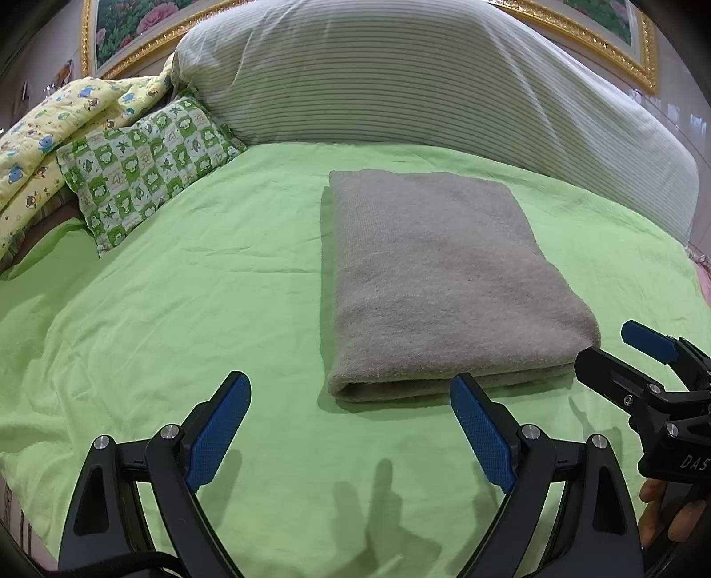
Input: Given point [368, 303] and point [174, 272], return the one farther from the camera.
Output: point [174, 272]
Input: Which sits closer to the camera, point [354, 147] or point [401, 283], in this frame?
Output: point [401, 283]
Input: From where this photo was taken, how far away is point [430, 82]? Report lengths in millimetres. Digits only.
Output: 338
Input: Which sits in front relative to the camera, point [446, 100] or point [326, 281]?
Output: point [326, 281]
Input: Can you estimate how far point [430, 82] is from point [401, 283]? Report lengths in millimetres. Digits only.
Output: 387
